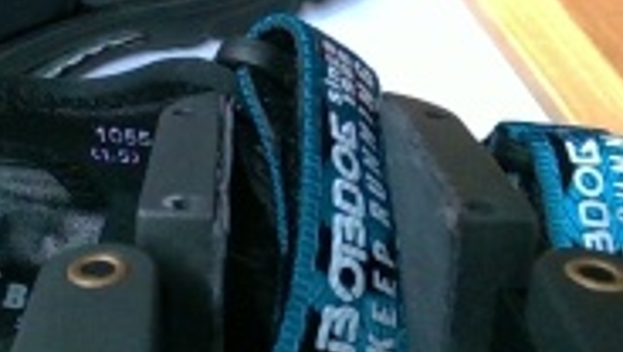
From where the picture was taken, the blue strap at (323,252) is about 8.9 centimeters away.
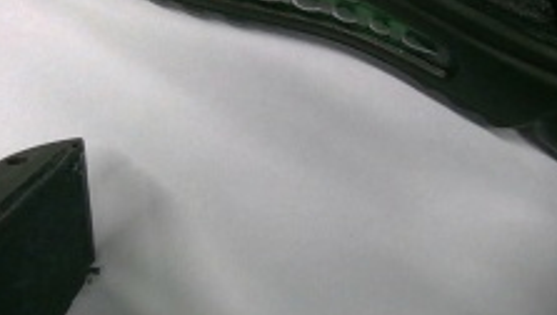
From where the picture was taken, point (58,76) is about 11.4 centimeters away.
